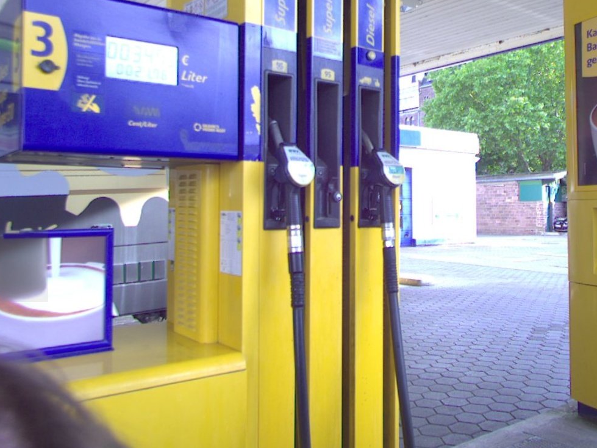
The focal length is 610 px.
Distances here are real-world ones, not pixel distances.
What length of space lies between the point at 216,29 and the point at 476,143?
2472cm

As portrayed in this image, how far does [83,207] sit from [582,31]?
3891mm

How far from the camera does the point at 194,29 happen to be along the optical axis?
138cm

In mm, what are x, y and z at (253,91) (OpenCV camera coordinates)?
(-103, -300, 1429)

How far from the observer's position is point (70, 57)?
1414mm

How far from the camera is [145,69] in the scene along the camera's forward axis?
1.29 m

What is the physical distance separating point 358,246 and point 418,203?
13.1 m

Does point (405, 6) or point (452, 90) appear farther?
point (452, 90)

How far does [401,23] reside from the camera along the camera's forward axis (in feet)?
6.41

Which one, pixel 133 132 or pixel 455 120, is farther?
pixel 455 120

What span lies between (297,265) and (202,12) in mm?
13852

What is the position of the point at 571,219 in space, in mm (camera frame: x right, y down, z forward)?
(1731, -25, 3690)

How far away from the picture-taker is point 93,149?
142 cm

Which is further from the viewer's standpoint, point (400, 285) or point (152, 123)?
point (400, 285)

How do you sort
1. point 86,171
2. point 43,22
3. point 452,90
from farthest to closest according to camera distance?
1. point 452,90
2. point 86,171
3. point 43,22

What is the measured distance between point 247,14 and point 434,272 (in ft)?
41.5

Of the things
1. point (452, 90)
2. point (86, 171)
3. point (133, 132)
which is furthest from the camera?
point (452, 90)

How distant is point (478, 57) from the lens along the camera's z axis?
41.3ft

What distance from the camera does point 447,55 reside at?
13161 millimetres

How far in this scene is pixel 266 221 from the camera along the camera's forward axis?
820 inches

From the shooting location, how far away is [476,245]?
76.6 feet

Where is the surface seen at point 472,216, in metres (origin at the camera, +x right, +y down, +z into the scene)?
(7.35, -0.29, 24.96)

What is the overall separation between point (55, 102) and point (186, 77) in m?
0.30
